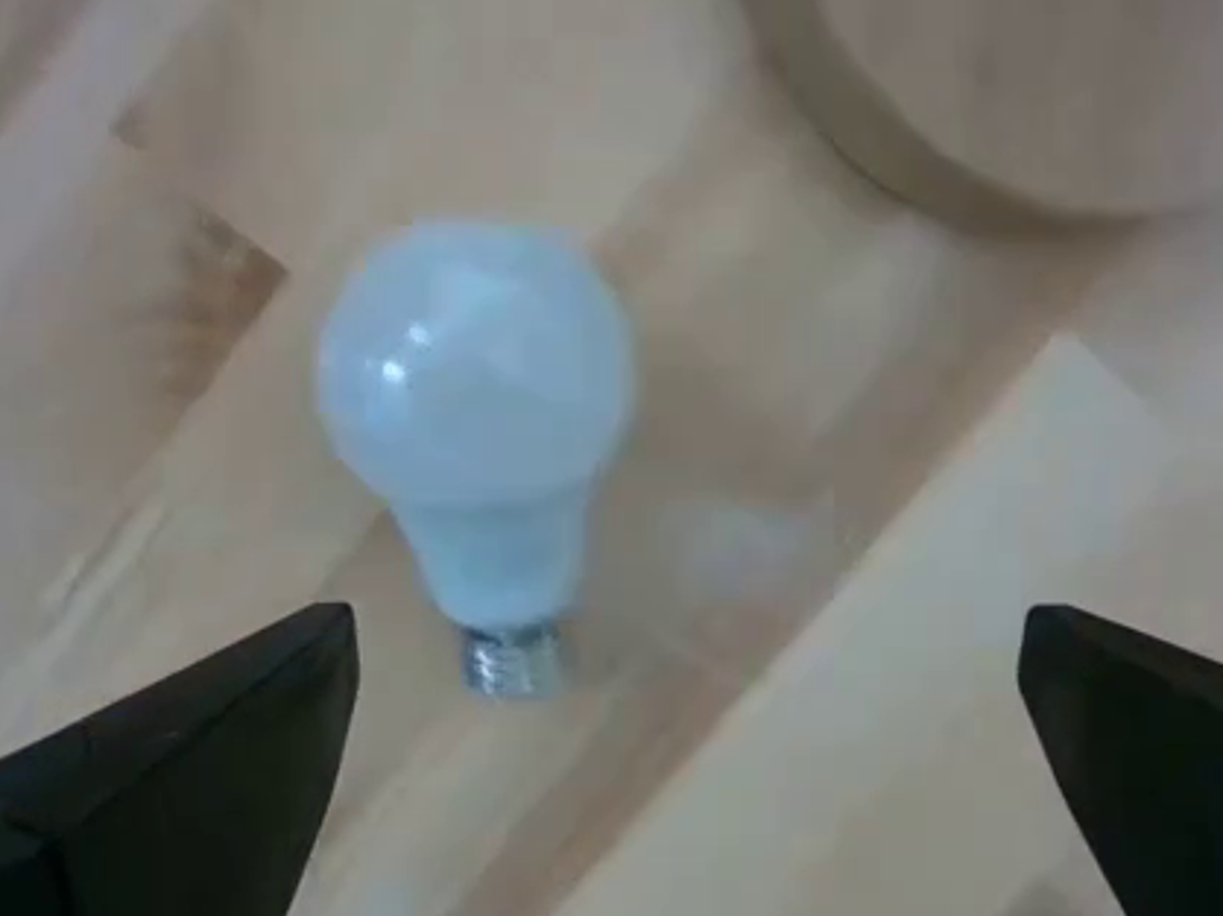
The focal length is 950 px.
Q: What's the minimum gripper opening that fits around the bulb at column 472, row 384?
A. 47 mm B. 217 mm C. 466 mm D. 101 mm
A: A.
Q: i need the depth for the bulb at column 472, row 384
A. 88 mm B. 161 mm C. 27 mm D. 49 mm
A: B.
